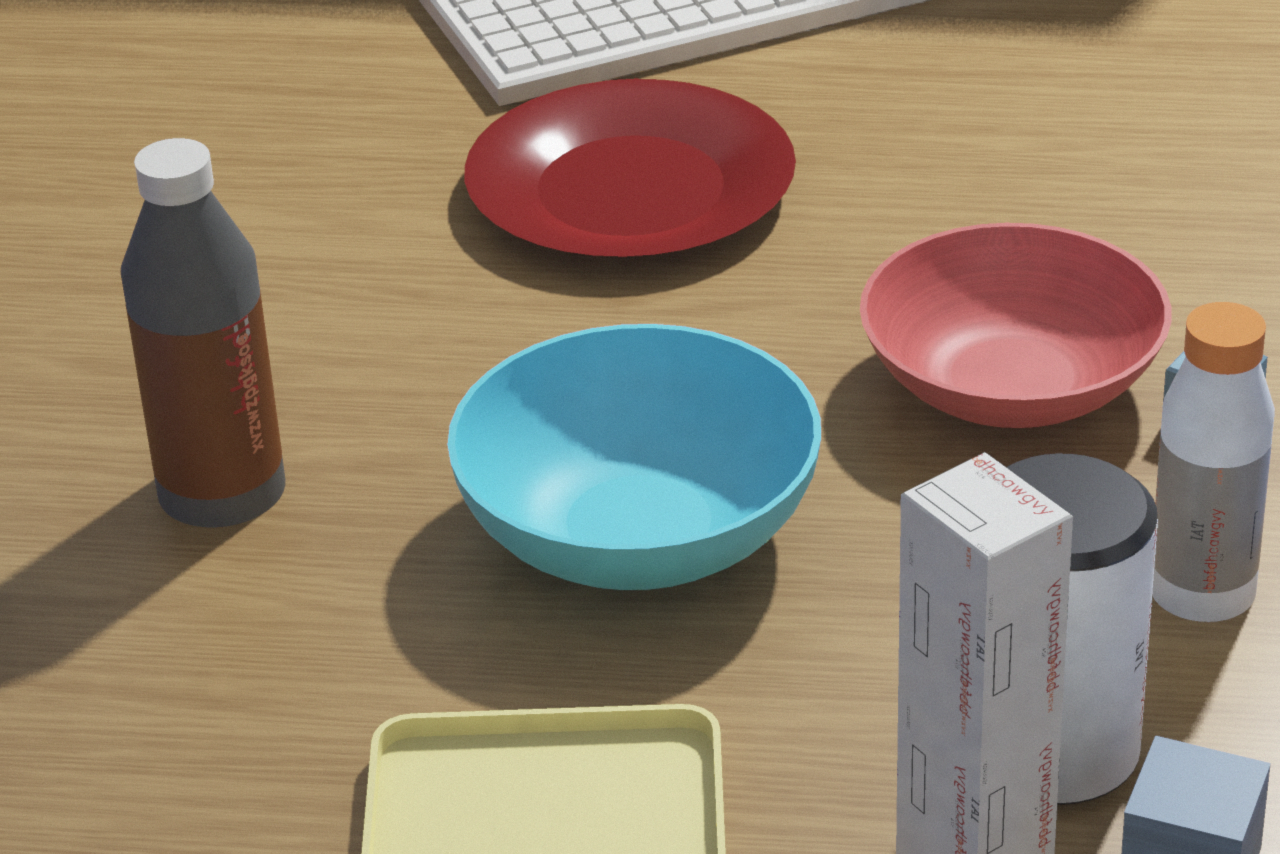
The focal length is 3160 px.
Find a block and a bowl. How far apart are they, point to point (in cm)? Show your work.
Block: at (1196, 802), depth ≈ 112.5 cm
Bowl: at (1015, 322), depth ≈ 143.0 cm
Offset in the image plane ≈ 18.3 cm
Depth offset = 143.0 − 112.5 = 30.5 cm
Distance = √(offset in the image plane² + depth offset²) = √(18.3² + 30.5²) = 35.6 cm
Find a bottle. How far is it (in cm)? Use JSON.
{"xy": [1214, 467], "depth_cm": 122.2}
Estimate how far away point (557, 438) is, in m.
1.358
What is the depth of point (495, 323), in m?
1.455
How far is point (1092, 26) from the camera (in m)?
1.651
